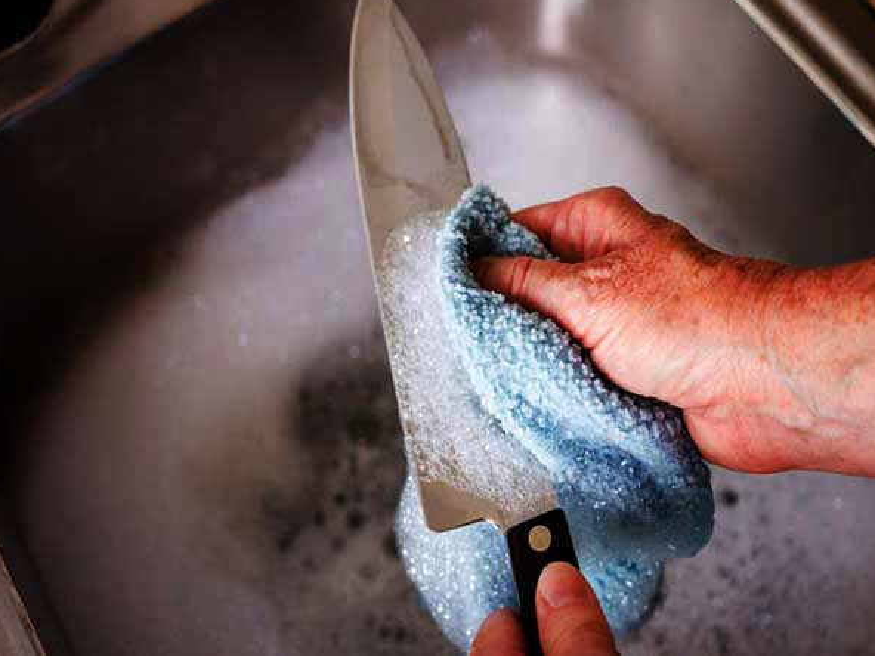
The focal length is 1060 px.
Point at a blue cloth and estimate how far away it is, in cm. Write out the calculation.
Pixel: (566, 435)
Endpoints: (469, 191), (620, 630)
Size in pixels = sqrt((620 - 469)^2 + (630 - 191)^2) = 464 px
Real size ≈ 17.0 cm
Distance = focal length * real size / size in pixels = 1060 * 17.0 / 464 = 38.8 cm
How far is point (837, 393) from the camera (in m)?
0.355
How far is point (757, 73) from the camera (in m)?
0.515
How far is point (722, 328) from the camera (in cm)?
36.8
